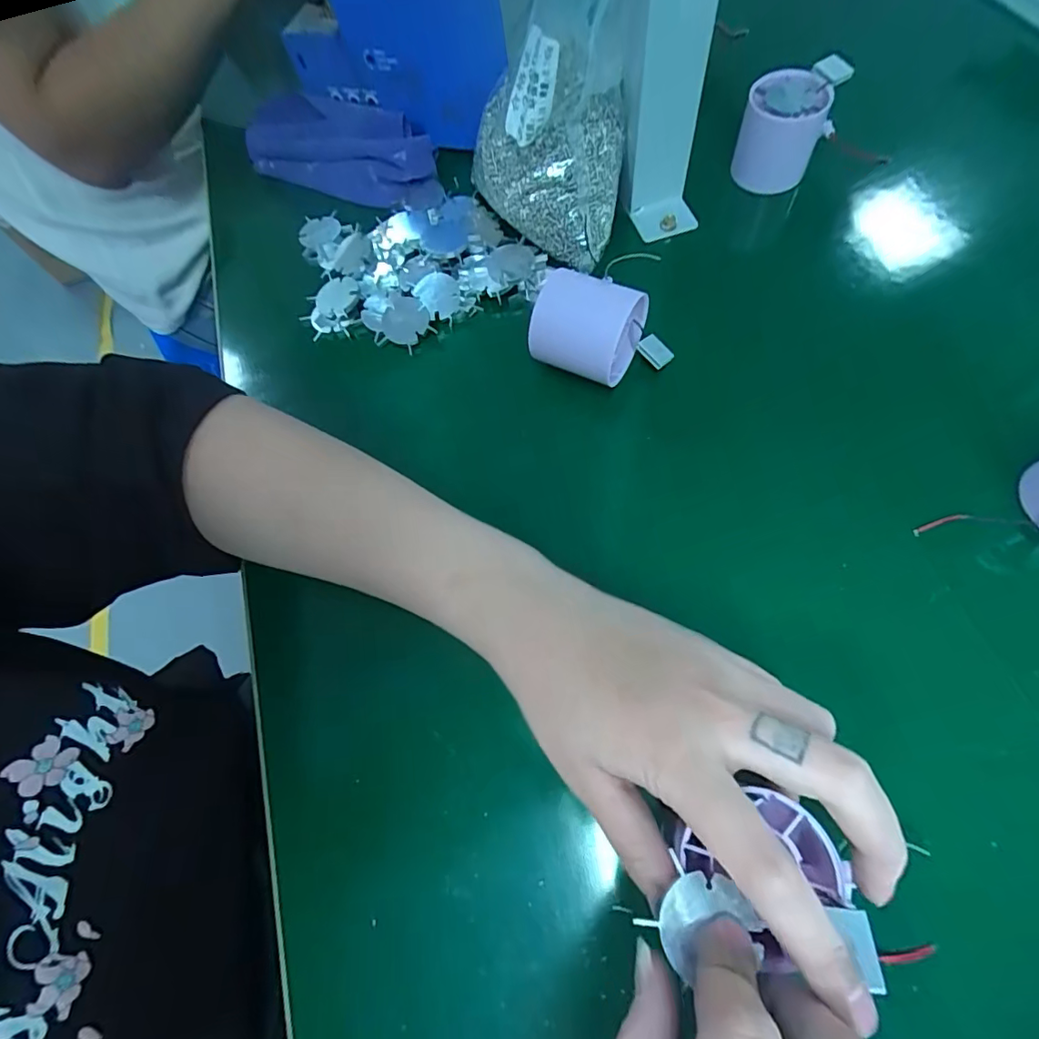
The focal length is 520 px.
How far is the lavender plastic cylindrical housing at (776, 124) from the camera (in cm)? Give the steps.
Endpoints: (783, 68), (783, 193)
Real span: about 9.2 cm
Apparent span = 193 - 68 = 125 px
Distance from the camera = focal length * real span / apparent span = 520 * 9.2 / 125 = 38.3 cm
